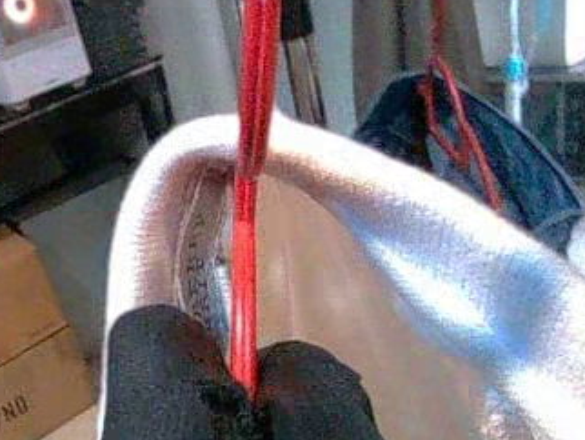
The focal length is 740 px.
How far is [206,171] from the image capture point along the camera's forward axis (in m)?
0.113

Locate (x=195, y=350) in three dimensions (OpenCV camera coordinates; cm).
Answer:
(-1.1, 1.5, 8.1)

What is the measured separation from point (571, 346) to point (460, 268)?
0.016 m

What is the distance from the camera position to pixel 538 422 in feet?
0.319

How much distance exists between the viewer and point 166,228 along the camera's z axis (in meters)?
0.116

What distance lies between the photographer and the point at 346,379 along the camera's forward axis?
86 millimetres

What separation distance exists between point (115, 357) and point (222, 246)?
37mm

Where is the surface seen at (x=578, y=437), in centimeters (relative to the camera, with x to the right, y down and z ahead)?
(3.5, 2.7, 9.5)

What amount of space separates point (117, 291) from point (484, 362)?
0.056 meters

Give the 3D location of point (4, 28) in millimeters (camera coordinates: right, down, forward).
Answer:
(-494, -331, 1238)

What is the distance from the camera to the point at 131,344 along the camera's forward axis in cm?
8.3

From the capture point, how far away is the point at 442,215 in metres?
0.100

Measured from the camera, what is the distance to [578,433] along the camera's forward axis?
9.5 centimetres

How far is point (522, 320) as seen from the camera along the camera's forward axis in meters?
0.097

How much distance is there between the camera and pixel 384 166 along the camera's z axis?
0.343 ft
